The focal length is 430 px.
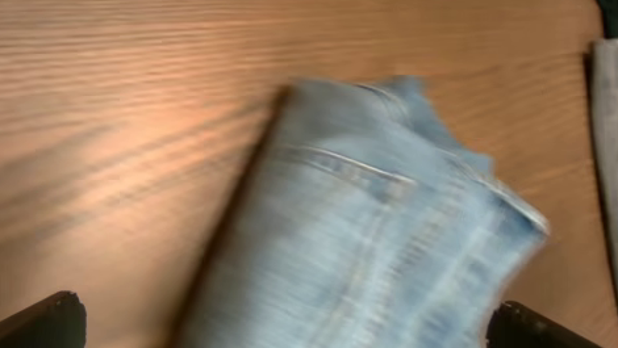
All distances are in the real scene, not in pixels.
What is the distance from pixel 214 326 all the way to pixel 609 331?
48.2 centimetres

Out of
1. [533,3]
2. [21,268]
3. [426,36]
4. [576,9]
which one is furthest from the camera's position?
[576,9]

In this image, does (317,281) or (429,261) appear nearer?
(317,281)

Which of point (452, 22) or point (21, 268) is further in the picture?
point (452, 22)

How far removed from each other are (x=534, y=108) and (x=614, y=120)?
12.1 cm

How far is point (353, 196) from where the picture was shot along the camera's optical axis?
0.236 meters

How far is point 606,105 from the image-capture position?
0.497 meters

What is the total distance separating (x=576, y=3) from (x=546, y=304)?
0.353m

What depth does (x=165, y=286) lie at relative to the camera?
24.9 centimetres

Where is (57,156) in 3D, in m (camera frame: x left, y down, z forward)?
(0.137, -0.009, 0.224)

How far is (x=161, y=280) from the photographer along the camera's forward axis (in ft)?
0.813

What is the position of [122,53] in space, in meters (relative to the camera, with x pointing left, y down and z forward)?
(0.110, -0.072, 0.246)

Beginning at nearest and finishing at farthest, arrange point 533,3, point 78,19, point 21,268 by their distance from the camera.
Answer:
point 21,268 → point 78,19 → point 533,3

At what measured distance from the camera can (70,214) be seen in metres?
0.225

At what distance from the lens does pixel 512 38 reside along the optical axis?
44.5 cm

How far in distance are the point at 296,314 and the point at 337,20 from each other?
0.222 meters

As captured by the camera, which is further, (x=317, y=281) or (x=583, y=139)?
(x=583, y=139)

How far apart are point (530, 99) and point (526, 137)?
0.043 metres

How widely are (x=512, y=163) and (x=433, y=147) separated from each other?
0.690 ft

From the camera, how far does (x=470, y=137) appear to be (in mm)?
399

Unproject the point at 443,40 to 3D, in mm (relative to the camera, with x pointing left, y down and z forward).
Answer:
(-122, -122, 390)

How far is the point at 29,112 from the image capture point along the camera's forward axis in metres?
0.219

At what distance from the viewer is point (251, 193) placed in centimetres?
24.9
